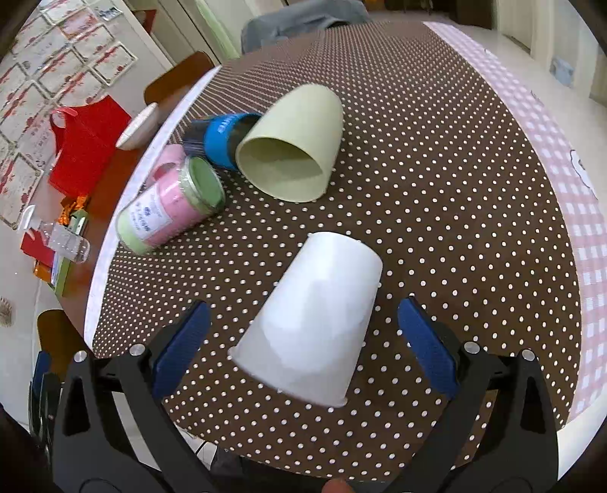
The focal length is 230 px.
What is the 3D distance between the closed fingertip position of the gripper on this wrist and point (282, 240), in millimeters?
81

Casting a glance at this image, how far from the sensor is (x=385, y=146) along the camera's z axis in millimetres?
209

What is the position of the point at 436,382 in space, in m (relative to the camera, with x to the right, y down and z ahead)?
(0.049, 0.055, 0.064)

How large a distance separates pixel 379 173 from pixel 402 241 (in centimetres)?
6.9

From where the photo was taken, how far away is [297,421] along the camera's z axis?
12.9 cm

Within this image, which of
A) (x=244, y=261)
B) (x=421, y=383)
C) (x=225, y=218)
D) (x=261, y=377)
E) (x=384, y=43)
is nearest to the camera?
(x=261, y=377)

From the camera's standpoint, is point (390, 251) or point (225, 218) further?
point (225, 218)

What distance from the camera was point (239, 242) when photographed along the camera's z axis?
0.704 ft

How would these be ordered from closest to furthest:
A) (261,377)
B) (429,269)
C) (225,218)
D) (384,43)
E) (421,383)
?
(261,377) < (421,383) < (429,269) < (225,218) < (384,43)

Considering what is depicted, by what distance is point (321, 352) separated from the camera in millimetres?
96

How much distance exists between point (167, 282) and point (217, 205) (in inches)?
4.19

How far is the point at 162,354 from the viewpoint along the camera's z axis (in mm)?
65

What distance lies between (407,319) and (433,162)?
155 millimetres

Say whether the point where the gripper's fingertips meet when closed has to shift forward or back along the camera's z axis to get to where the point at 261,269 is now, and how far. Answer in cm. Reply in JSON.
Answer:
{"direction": "forward", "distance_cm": 6.6}

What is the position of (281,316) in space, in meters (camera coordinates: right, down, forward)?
(-0.011, 0.039, 0.107)

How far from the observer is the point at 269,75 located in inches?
15.01

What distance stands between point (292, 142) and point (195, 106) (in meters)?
0.459

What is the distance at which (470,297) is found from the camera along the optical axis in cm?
12.9

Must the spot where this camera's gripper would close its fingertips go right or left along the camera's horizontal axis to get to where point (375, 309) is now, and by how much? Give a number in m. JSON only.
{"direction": "right", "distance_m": 0.048}

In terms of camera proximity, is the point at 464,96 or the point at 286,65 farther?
the point at 286,65

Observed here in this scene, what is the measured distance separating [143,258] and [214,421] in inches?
9.02

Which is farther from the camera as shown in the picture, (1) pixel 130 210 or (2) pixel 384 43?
(2) pixel 384 43

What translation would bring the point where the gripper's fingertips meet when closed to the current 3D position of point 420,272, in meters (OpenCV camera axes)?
(0.082, -0.010, 0.022)

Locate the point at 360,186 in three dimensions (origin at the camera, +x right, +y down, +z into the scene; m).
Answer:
(0.049, -0.042, 0.199)

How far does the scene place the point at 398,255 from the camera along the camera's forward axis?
0.531ft

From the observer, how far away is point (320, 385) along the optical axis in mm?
90

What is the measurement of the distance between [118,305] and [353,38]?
665 millimetres
